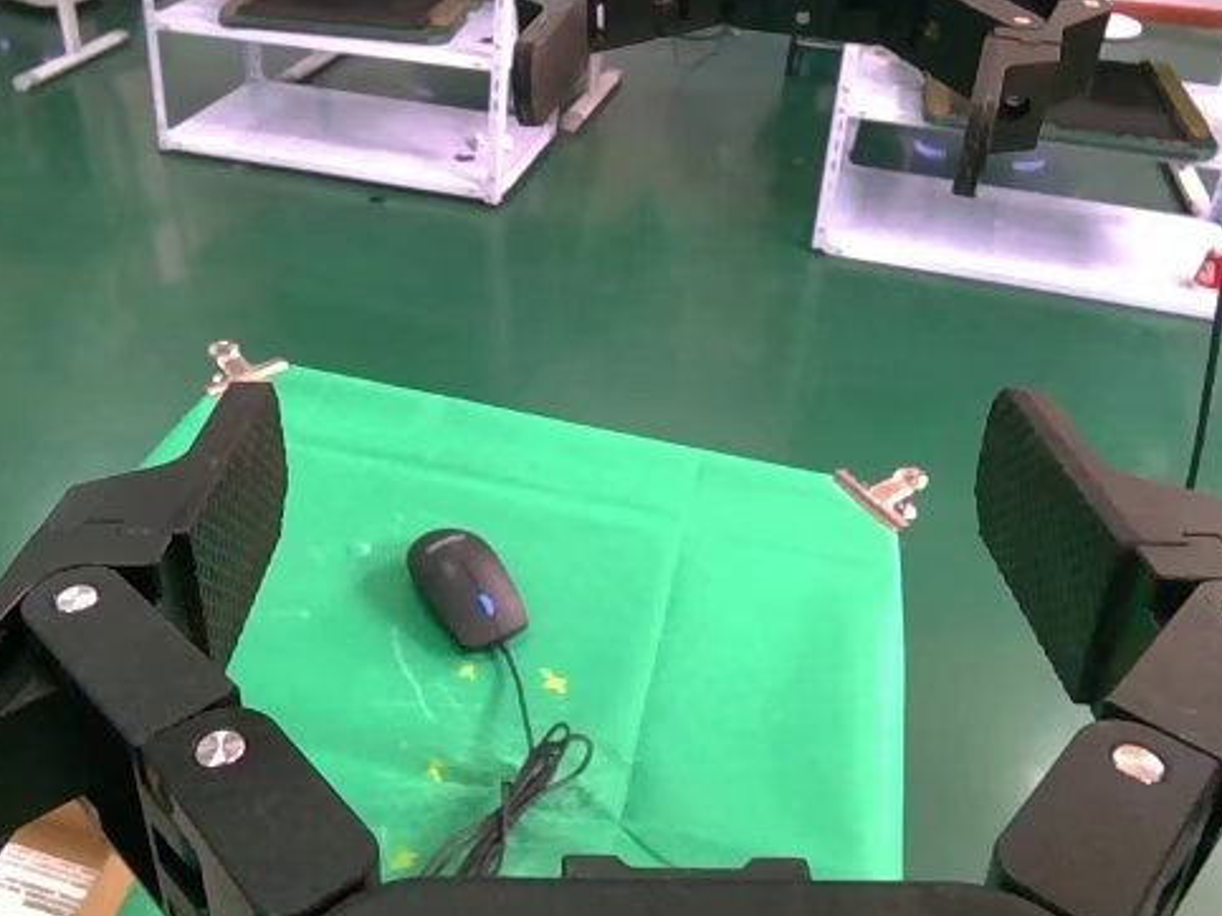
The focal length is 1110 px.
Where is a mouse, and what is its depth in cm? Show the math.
Position in the image: (461, 578)
Edge pixels: (430, 607), (503, 566)
Apparent size = √((503 - 430)² + (607 - 566)²) = 84 px
Physical size ≈ 5.3 cm
Depth = focal length × physical size / apparent size = 1110 × 5.3 / 84 = 70.0 cm
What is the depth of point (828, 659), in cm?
71.6
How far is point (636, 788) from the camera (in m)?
0.63
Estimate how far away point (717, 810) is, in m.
0.62
